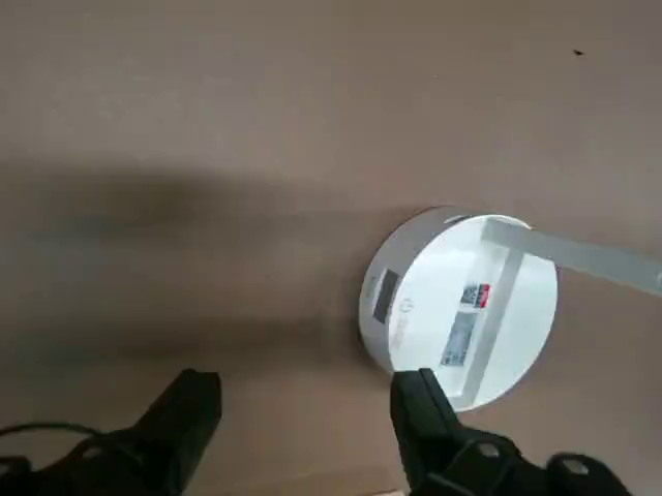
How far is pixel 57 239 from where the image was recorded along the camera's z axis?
17.4 centimetres

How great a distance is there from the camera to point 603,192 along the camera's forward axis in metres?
0.288

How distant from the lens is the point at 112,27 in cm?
16.5

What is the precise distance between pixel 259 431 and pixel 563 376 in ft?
0.796

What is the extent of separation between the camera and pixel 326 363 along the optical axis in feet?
0.775

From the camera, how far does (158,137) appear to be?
0.590ft

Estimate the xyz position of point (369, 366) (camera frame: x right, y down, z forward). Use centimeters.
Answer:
(2.2, 7.1, 24.8)

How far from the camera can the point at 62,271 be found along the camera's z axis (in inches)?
7.00

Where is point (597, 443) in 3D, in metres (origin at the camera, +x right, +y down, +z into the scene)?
(0.235, 0.171, 0.354)

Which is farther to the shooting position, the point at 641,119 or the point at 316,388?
the point at 641,119

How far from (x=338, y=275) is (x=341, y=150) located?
6.9 centimetres

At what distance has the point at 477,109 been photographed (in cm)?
23.5

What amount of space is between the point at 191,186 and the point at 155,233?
1.09 inches

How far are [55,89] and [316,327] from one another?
0.541 feet

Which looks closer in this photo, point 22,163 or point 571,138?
point 22,163

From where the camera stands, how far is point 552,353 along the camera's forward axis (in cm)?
30.7

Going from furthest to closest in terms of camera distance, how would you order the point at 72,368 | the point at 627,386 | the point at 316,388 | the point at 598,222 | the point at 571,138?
1. the point at 627,386
2. the point at 598,222
3. the point at 571,138
4. the point at 316,388
5. the point at 72,368
